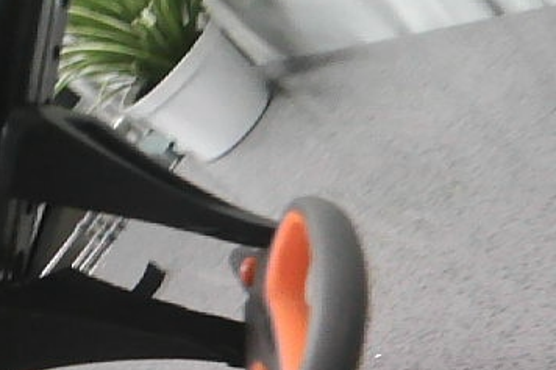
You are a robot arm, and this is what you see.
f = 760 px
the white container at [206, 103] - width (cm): 15
